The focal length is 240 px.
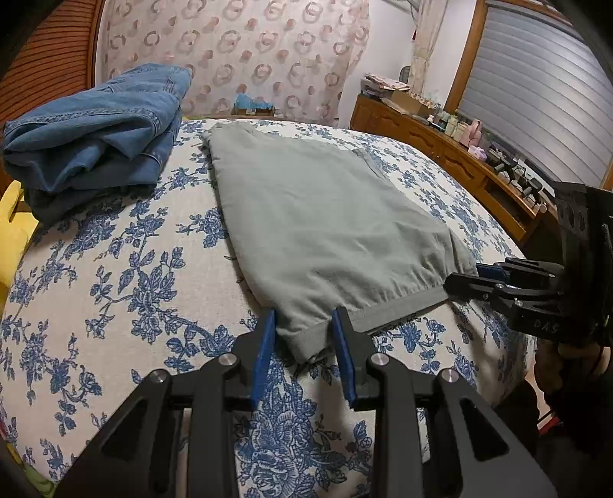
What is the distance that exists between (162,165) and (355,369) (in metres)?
0.238

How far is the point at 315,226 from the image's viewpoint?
0.173m

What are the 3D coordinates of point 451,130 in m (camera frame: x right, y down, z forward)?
(1.118, -0.951, 1.361)

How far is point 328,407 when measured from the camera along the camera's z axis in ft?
0.327

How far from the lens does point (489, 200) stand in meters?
0.979

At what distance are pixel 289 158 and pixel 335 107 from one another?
2068 mm

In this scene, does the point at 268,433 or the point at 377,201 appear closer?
the point at 268,433

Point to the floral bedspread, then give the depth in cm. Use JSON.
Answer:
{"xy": [115, 268], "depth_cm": 11.9}

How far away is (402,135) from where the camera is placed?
4.958 feet

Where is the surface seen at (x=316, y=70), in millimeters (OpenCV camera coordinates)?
(100, -1578, 1565)

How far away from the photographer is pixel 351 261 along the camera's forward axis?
150mm

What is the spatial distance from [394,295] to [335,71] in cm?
218.8

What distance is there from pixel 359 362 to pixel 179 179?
0.715 ft

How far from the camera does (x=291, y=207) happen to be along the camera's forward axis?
0.184 m

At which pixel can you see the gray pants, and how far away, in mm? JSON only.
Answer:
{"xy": [325, 214], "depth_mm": 188}

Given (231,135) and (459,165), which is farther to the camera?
(459,165)

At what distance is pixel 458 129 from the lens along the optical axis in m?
1.291

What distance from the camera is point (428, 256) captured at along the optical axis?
177mm

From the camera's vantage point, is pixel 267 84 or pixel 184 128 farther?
pixel 267 84
